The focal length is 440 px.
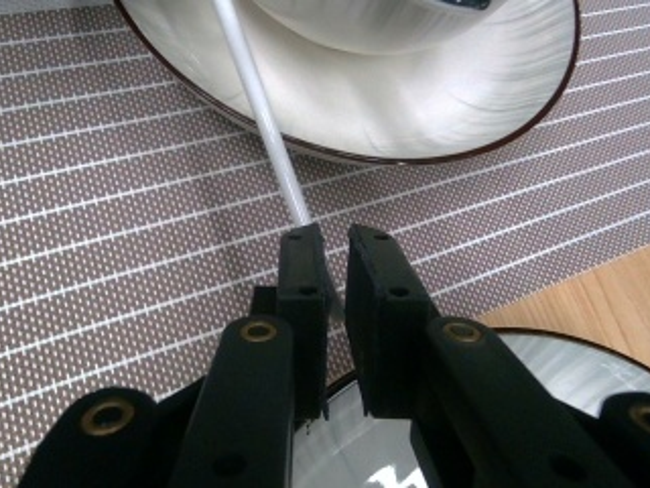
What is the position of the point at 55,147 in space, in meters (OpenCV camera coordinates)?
(-0.087, -0.031, 0.135)

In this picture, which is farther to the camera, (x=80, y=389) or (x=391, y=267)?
(x=80, y=389)

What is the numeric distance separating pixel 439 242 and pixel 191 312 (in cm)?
9.2

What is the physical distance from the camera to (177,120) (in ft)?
0.494

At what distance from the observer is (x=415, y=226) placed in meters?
0.165

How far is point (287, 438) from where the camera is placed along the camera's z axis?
0.168ft

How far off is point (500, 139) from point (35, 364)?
6.08 inches

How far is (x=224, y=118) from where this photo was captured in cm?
15.6

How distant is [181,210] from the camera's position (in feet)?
0.464

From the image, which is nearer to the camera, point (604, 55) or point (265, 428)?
point (265, 428)

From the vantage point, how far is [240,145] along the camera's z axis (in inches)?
6.09

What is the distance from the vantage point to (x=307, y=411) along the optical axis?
80 mm

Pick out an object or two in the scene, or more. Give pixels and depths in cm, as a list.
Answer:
- brown woven placemat [13,204]: 12.6 cm

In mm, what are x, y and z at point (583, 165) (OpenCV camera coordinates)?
(111, -34, 199)

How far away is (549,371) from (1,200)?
167mm

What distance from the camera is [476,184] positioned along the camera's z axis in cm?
17.9

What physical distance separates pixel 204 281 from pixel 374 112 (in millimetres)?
88

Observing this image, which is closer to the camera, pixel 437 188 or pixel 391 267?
pixel 391 267
